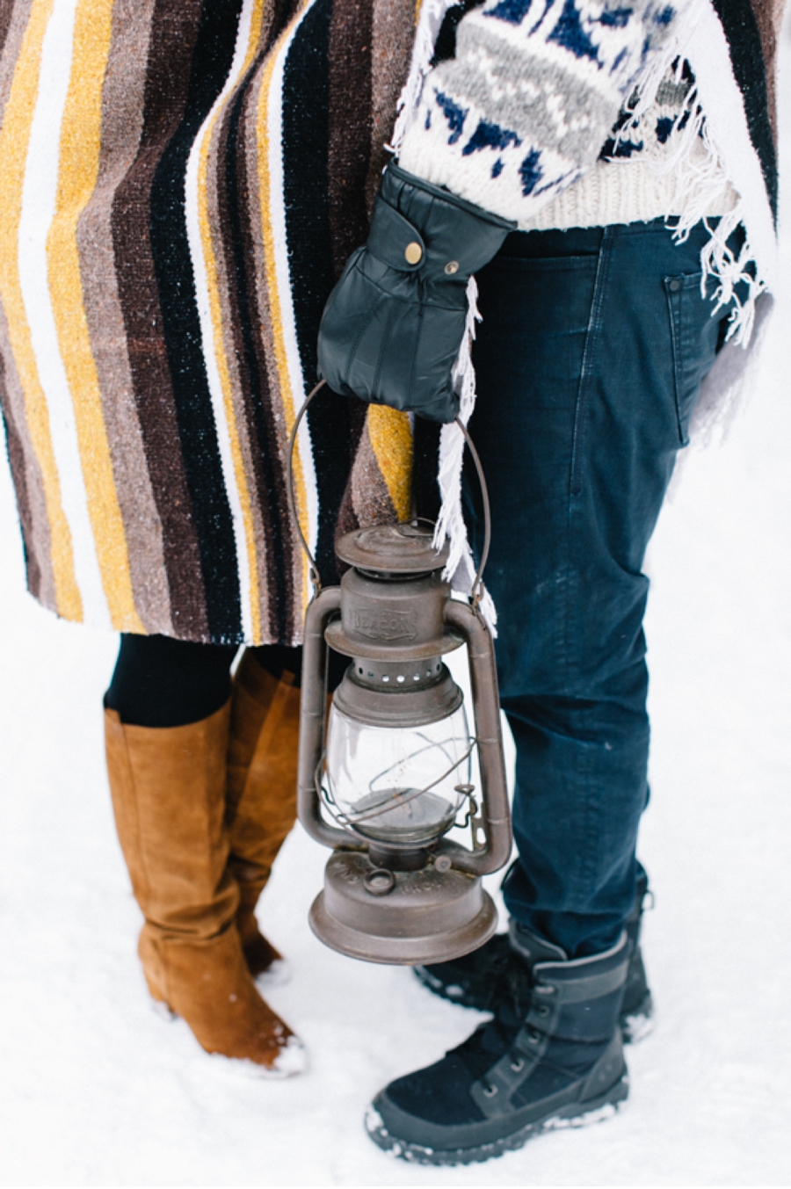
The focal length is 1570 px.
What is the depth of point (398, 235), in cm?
108.3
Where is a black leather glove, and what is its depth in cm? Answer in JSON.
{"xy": [407, 297], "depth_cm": 110.0}
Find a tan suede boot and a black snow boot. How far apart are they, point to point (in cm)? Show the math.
Tan suede boot: pixel (191, 885), depth: about 146.0 cm
Black snow boot: pixel (518, 1068), depth: about 144.0 cm
Gap in the image plane: about 34.5 cm
Depth gap = 146.0 - 144.0 = 2.0 cm
Straight-line distance = sqrt(gap in the image plane^2 + depth gap^2) = sqrt(34.5^2 + 2.0^2) = 34.6 cm
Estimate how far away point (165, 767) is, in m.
1.42
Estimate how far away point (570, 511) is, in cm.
125.8
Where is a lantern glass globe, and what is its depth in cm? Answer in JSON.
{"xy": [397, 777], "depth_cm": 126.6}
